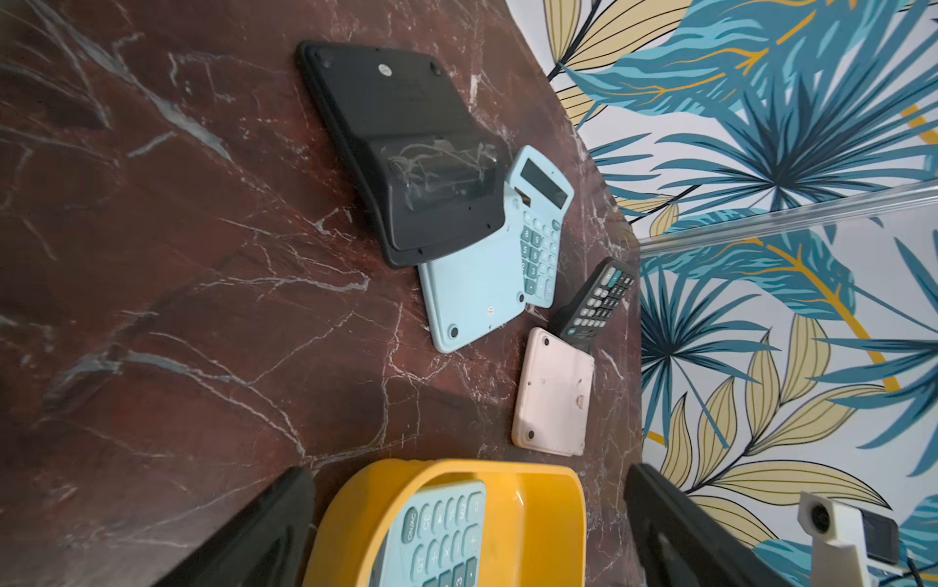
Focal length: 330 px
Q1. Viewing the camera frame through a mirror by mistake, on which side of the gripper would the black calculator near x=581, y=319 seem to be, right or left?
A1. left

Q2. For an observer way out past the blue calculator near x=474, y=282 and the black calculator near x=581, y=319, facing the camera, which would be the foreground object, the black calculator near x=581, y=319 or the blue calculator near x=474, y=282?
A2. the black calculator

